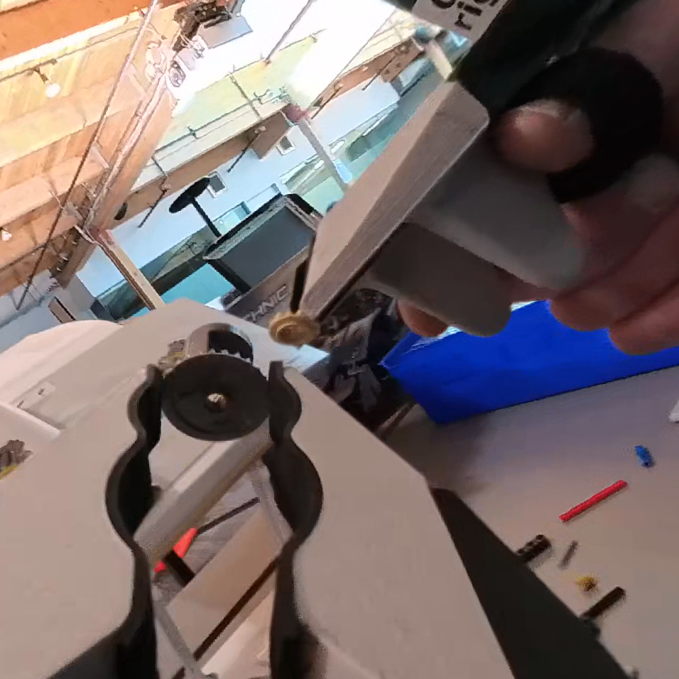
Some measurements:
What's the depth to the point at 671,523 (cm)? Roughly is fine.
38 centimetres
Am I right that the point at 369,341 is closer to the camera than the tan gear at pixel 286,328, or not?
nope
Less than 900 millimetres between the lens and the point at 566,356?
yep
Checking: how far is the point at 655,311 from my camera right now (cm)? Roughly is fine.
21 centimetres
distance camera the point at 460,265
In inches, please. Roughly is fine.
8 inches
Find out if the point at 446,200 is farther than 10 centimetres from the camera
yep
